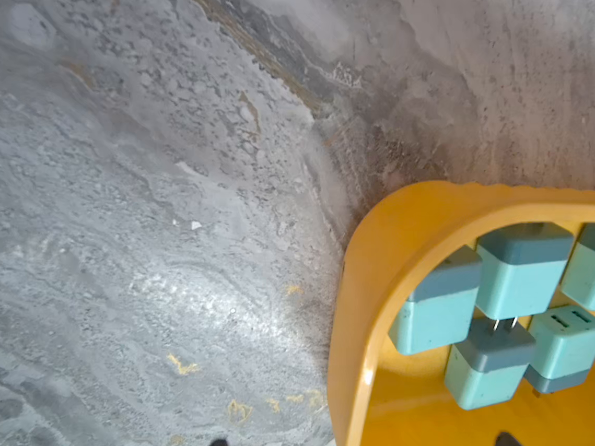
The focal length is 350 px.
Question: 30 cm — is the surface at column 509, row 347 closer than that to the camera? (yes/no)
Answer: yes

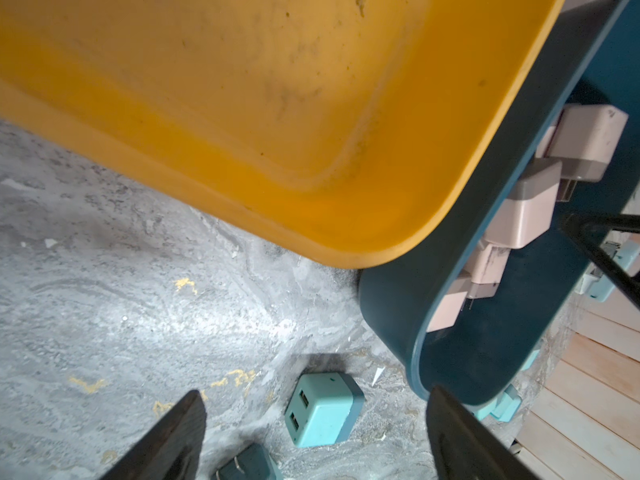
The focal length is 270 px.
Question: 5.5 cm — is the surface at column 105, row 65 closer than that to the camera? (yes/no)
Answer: no

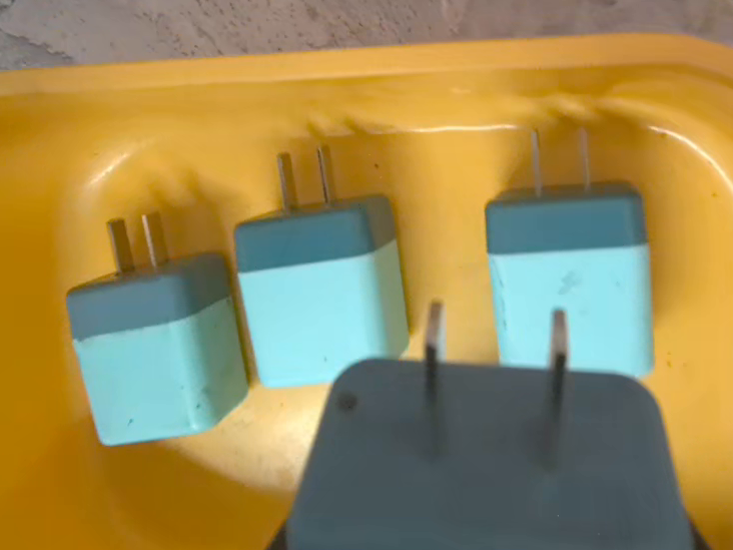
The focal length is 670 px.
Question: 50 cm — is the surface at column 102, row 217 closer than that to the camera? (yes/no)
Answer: yes

